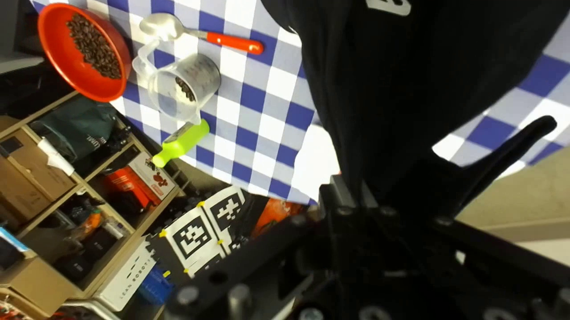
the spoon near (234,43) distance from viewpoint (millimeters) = 460
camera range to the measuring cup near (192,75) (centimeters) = 45.4
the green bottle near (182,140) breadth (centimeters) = 3.8
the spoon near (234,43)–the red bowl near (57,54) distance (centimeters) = 33.2
